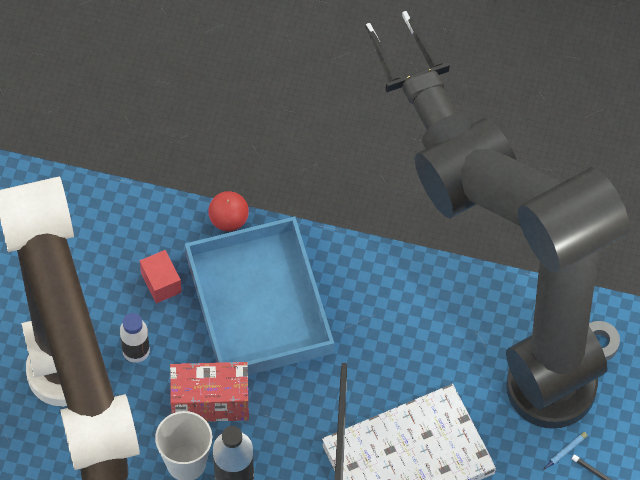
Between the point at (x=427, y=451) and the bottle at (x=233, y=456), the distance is thirty-two centimetres.
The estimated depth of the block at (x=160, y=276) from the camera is four hundred forty-seven centimetres.
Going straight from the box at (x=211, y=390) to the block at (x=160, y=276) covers twenty-three centimetres.
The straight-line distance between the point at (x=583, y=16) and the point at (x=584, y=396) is one hundred forty-five centimetres.
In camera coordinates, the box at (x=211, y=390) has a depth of four hundred thirty-five centimetres.
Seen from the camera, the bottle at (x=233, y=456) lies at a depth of four hundred twenty-three centimetres.
